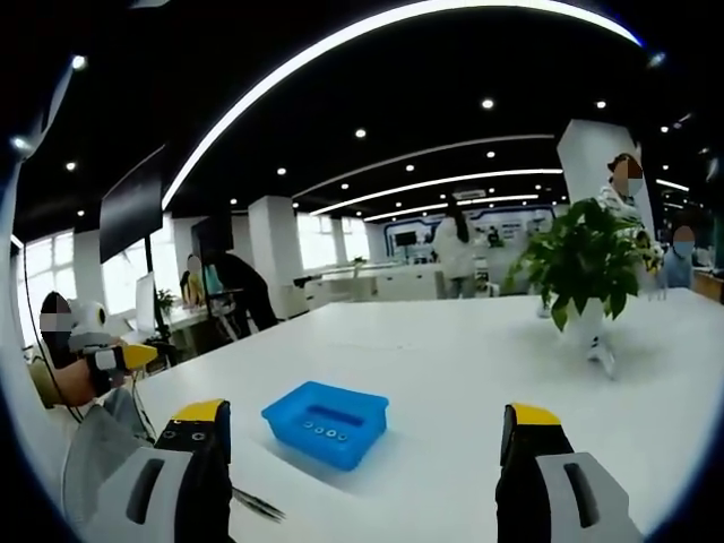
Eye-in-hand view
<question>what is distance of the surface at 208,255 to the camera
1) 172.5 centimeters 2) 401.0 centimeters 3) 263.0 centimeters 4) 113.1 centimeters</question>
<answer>1</answer>
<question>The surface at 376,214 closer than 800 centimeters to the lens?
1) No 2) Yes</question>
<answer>2</answer>
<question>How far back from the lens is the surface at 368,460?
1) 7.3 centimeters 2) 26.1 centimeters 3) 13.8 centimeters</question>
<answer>2</answer>
